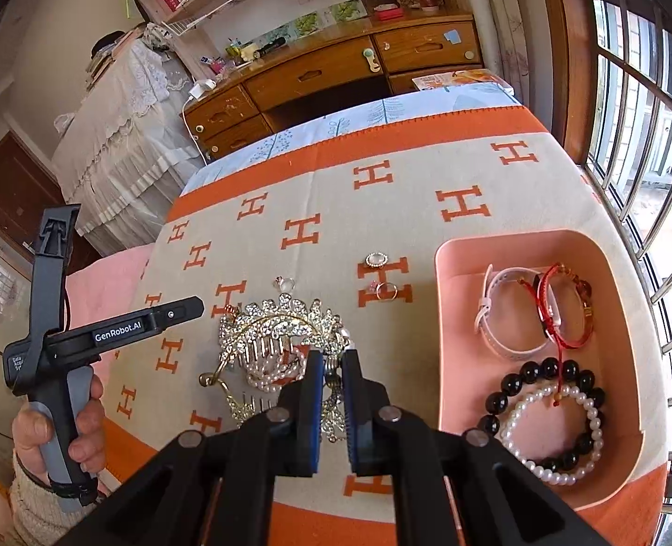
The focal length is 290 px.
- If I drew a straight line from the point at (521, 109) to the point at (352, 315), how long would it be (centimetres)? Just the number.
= 38.0
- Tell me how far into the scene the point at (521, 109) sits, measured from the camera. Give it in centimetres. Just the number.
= 29.8
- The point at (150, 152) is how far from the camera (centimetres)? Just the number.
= 102.2
